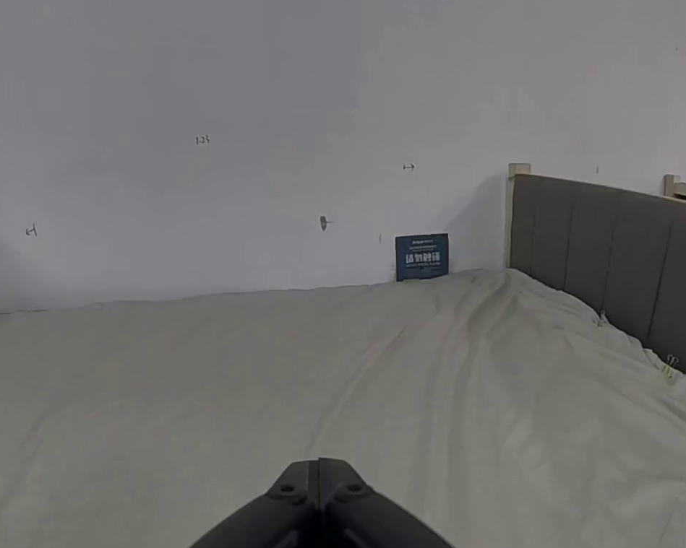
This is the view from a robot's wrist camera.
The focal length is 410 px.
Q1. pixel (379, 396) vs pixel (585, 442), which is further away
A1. Farther: pixel (379, 396)

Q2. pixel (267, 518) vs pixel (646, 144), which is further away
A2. Farther: pixel (646, 144)

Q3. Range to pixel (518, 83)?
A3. 46.9 inches, roughly.

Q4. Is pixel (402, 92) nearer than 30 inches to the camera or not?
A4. No.

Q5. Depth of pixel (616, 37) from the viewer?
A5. Somewhere near 45.9 inches.

